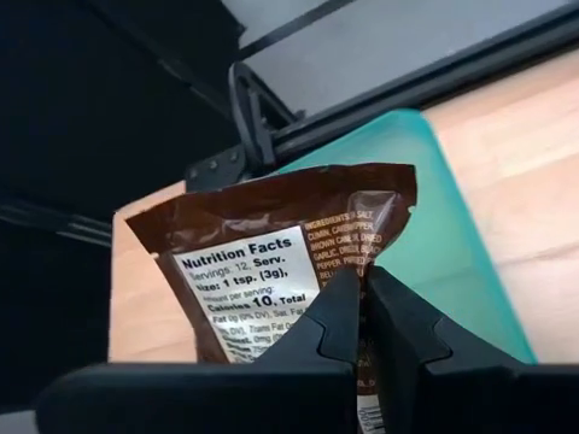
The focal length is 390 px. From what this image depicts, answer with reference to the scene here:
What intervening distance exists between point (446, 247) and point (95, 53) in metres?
1.009

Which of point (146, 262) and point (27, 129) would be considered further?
point (27, 129)

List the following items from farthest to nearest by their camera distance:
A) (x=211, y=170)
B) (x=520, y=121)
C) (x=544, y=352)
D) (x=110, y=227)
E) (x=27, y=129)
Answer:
(x=110, y=227), (x=27, y=129), (x=211, y=170), (x=520, y=121), (x=544, y=352)

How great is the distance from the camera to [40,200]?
78.4cm

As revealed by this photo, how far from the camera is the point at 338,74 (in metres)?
1.327

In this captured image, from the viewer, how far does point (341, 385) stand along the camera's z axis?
34mm

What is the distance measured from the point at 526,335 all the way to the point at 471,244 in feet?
0.183

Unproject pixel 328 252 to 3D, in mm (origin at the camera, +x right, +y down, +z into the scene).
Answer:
(11, 10, 112)

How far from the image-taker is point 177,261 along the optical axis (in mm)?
131

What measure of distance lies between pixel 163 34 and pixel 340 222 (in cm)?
127.2

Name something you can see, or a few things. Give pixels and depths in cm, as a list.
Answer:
- flat brown printed packet (276, 265): 11.9 cm

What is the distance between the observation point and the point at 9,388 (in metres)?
0.873

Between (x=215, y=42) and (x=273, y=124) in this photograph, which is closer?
(x=273, y=124)

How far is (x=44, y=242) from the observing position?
82.1cm

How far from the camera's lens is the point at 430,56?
1172 millimetres

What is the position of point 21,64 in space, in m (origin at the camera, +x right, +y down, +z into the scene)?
(-0.522, -0.298, 0.806)

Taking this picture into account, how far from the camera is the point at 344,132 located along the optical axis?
0.275 metres

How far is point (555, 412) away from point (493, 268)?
0.200 meters
